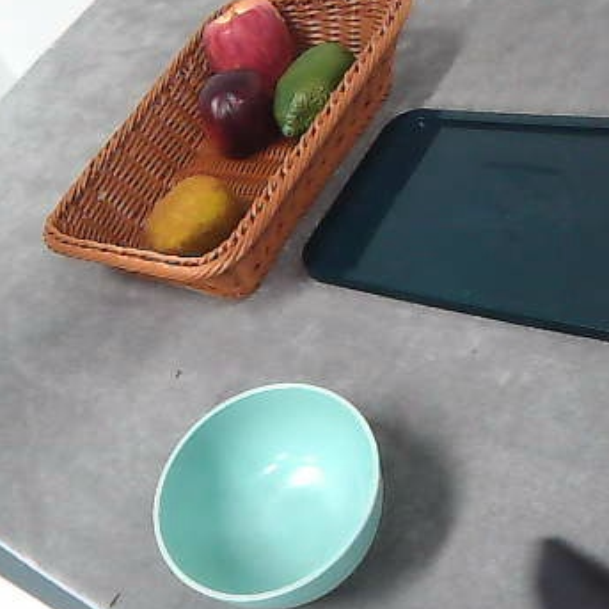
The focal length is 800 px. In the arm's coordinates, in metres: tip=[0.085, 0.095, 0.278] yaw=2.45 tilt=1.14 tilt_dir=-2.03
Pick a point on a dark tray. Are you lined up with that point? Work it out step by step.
Dark tray: at (558, 226)
Where the gripper would land if it went straight down: below the image
Offset right in the image ≈ 0.079 m
Offset up in the image ≈ 0.326 m
Image right, in the arm's axes = (cos(yaw), sin(yaw)) = (cos(2.45), sin(2.45)) = (-0.770, 0.638)
Image up, in the arm's axes = (-sin(yaw), cos(yaw)) = (-0.638, -0.770)
Move = offset right * image right + offset up * image up = 0.079 * (-0.770, 0.638) + 0.326 * (-0.638, -0.770) = (-0.269, -0.201) m
New position = tip + move = (0.085, 0.095) + (-0.269, -0.201) = (-0.184, -0.106) m
Distance to move = sqrt((-0.269)^2 + (-0.201)^2) = 0.336 m
Lined up (within 0.02 m)? 0.336 >= 0.02, so no
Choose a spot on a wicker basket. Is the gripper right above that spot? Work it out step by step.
Wicker basket: at (258, 233)
Where the gripper would land if it went straight down: below the image
Offset right in the image ≈ -0.093 m
Offset up in the image ≈ 0.345 m
Image right, in the arm's axes = (cos(yaw), sin(yaw)) = (cos(2.45), sin(2.45)) = (-0.770, 0.638)
Image up, in the arm's axes = (-sin(yaw), cos(yaw)) = (-0.638, -0.770)
Move = offset right * image right + offset up * image up = -0.093 * (-0.770, 0.638) + 0.345 * (-0.638, -0.770) = (-0.148, -0.325) m
New position = tip + move = (0.085, 0.095) + (-0.148, -0.325) = (-0.063, -0.230) m
Distance to move = sqrt((-0.148)^2 + (-0.325)^2) = 0.357 m
Lined up (within 0.02 m)? 0.357 >= 0.02, so no
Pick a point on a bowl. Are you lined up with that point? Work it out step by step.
Bowl: at (272, 494)
Where the gripper would land if it went straight down: below the image
Offset right in the image ≈ -0.109 m
Offset up in the image ≈ 0.185 m
Image right, in the arm's axes = (cos(yaw), sin(yaw)) = (cos(2.45), sin(2.45)) = (-0.770, 0.638)
Image up, in the arm's axes = (-sin(yaw), cos(yaw)) = (-0.638, -0.770)
Move = offset right * image right + offset up * image up = -0.109 * (-0.770, 0.638) + 0.185 * (-0.638, -0.770) = (-0.034, -0.212) m
New position = tip + move = (0.085, 0.095) + (-0.034, -0.212) = (0.051, -0.117) m
Distance to move = sqrt((-0.034)^2 + (-0.212)^2) = 0.215 m
Lined up (within 0.02 m)? 0.215 >= 0.02, so no
